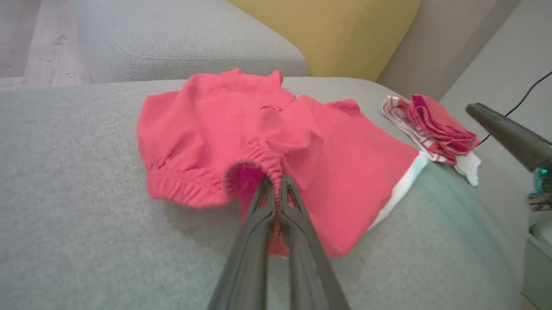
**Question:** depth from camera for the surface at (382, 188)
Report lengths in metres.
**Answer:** 0.217

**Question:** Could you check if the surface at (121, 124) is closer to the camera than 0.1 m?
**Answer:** No.

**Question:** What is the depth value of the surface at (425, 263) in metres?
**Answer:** 0.187

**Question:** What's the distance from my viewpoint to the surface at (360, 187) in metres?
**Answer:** 0.210

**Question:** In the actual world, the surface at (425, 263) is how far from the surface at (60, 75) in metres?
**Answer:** 1.231

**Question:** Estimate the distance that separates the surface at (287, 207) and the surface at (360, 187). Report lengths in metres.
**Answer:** 0.150

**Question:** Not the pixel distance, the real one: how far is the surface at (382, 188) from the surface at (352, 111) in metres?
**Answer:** 0.151

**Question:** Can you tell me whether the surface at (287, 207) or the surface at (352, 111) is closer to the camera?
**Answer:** surface at (287, 207)

